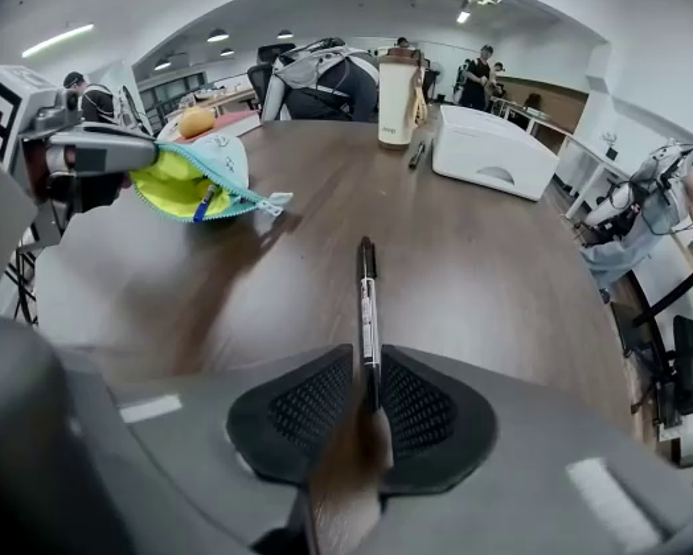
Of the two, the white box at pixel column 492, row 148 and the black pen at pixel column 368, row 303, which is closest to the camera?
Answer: the black pen
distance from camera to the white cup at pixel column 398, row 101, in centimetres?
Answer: roughly 26.3 cm
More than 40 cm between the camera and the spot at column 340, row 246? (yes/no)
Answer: no
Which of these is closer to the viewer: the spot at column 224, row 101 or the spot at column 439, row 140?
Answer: the spot at column 439, row 140
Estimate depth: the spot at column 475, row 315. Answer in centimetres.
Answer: roughly 14.4 cm
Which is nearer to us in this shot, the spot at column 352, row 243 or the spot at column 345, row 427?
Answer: the spot at column 345, row 427
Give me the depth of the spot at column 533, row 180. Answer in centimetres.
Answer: roughly 21.6 cm
